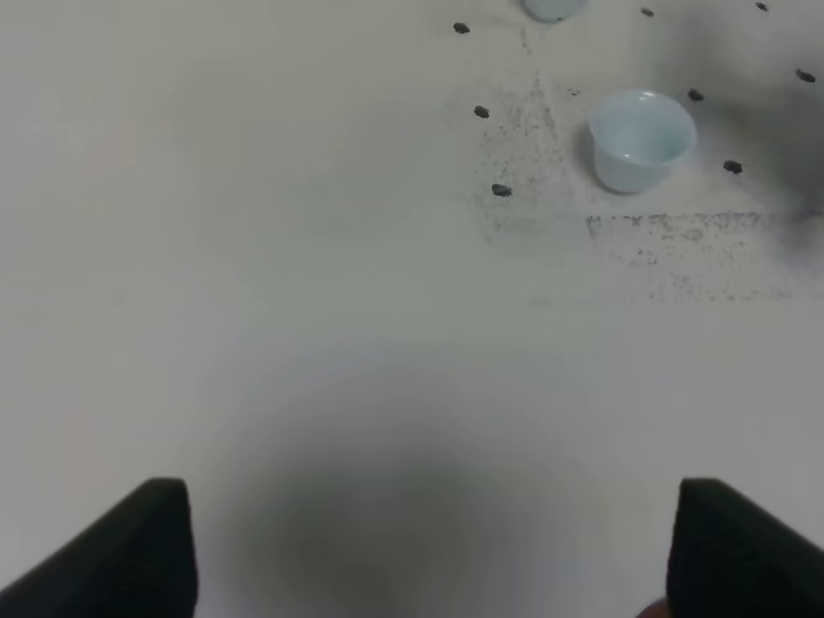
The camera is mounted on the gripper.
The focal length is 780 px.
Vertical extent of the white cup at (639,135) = 4 cm
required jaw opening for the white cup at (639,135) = 6 cm
